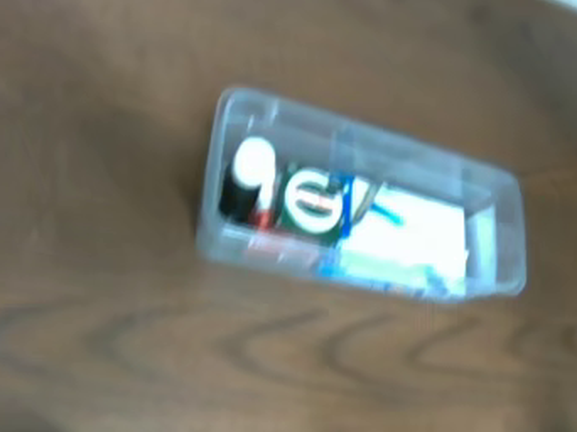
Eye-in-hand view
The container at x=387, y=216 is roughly 15.1 cm across.
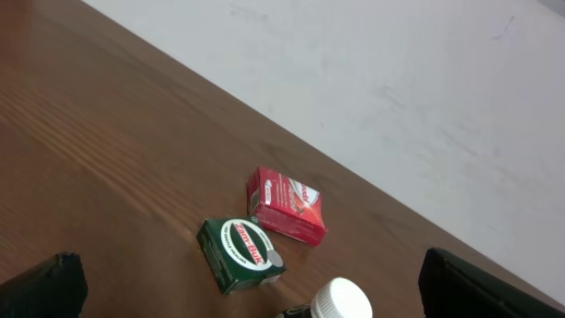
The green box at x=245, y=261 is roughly 6.1 cm across.
